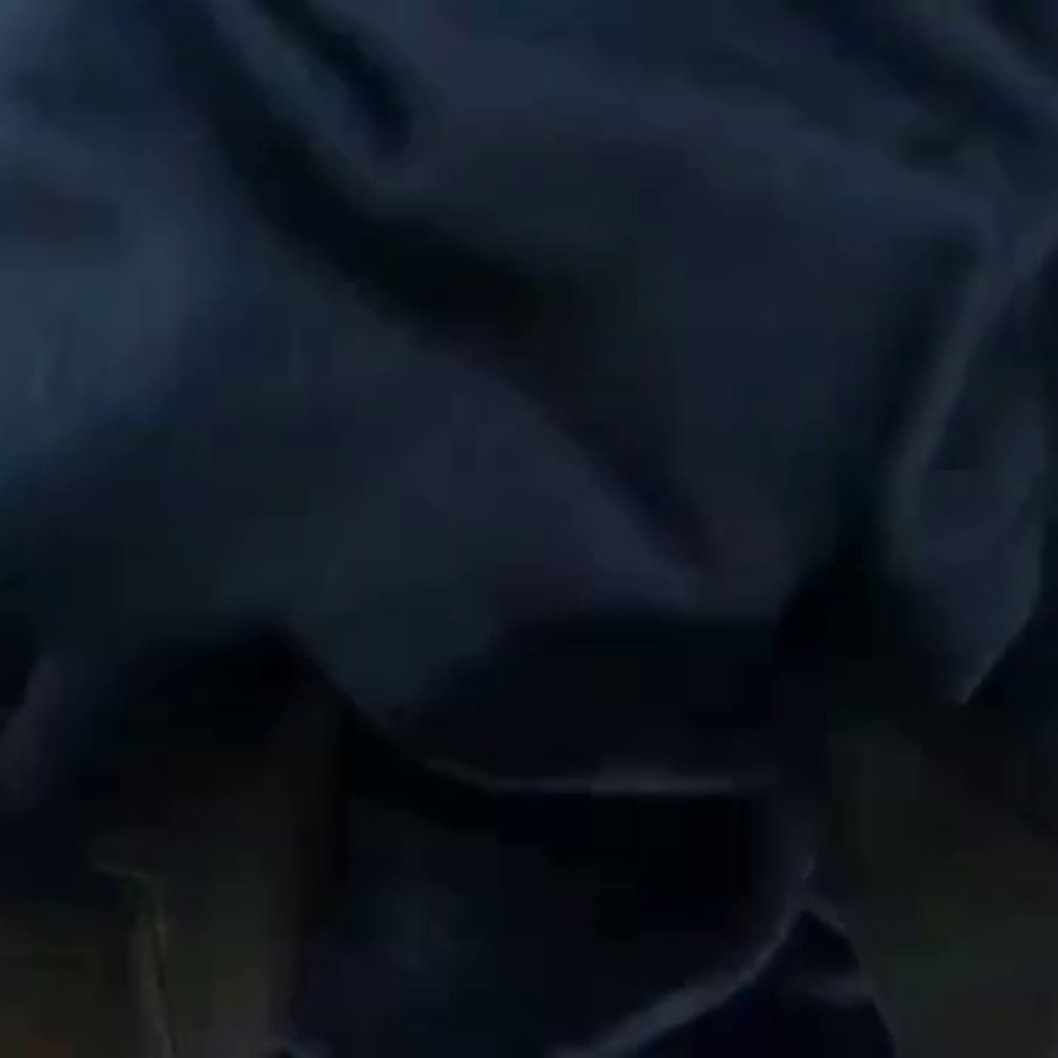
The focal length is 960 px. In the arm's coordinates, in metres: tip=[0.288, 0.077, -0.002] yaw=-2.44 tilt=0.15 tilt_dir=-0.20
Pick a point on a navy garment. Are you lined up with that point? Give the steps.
Navy garment: pixel (662, 365)
Where the gripper would land: (583, 691)
Offset right in the picture: about 0.007 m
Offset up in the picture: about 0.037 m
Picture right, in the arm's axes = (cos(yaw), sin(yaw)) = (cos(-2.44), sin(-2.44)) = (-0.764, -0.645)
Picture up, in the arm's axes = (-sin(yaw), cos(yaw)) = (0.645, -0.764)
Move = offset right * picture right + offset up * picture up = 0.007 * (-0.764, -0.645) + 0.037 * (0.645, -0.764) = (0.019, -0.033) m
Target = tip + move = (0.288, 0.077) + (0.019, -0.033) = (0.307, 0.044) m
Length of the move = sqrt(0.019^2 + (-0.033)^2) = 0.038 m
Lined up (within 0.02 m)? 0.038 >= 0.02, so no
